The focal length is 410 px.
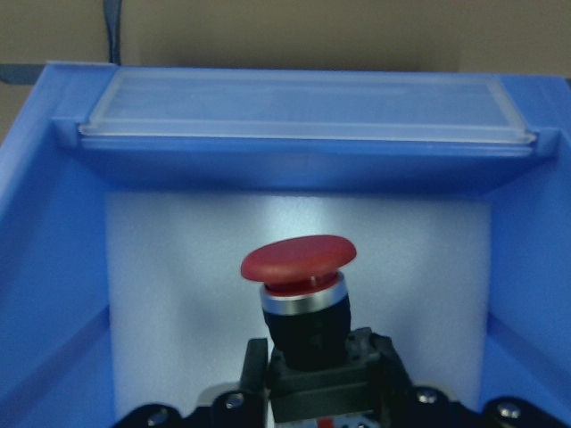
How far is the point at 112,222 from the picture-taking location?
0.614 ft

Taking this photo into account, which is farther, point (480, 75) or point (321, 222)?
point (321, 222)

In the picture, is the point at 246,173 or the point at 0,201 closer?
the point at 0,201

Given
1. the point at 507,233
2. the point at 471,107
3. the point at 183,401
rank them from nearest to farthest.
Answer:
the point at 471,107 < the point at 507,233 < the point at 183,401

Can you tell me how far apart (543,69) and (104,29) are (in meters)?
0.219

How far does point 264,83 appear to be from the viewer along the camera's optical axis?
16.1 cm

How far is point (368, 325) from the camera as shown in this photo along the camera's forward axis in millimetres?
196

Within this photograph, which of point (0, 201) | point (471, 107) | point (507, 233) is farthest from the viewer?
point (507, 233)

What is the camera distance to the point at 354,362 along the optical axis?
0.132m

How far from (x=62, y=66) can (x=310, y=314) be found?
0.132 metres

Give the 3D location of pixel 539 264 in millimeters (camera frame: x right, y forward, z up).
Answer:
(95, 156, -19)

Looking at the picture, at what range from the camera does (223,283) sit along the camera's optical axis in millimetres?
193

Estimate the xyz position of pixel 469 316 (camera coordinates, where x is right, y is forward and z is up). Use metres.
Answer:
(0.086, 0.195, -0.048)

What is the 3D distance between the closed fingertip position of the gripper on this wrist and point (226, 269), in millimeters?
60

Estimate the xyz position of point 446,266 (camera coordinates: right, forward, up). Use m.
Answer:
(0.073, 0.192, -0.024)

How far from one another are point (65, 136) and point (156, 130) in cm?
3.1

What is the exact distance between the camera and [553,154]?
147 millimetres

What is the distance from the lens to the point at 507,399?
0.107 m

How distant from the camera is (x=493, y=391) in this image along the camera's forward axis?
7.39 inches

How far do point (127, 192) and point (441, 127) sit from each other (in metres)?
0.134

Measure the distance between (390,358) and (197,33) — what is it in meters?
0.171

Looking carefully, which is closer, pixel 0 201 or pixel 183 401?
pixel 0 201

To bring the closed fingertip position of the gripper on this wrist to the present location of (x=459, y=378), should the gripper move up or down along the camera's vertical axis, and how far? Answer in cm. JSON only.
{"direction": "down", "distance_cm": 2.2}

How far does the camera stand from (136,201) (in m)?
0.186

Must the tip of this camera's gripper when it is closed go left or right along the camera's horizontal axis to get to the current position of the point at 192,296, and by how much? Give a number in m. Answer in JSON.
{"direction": "left", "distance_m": 0.056}

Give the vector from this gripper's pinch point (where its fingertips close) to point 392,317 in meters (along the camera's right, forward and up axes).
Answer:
(0.038, 0.035, 0.009)

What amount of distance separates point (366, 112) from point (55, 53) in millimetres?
159
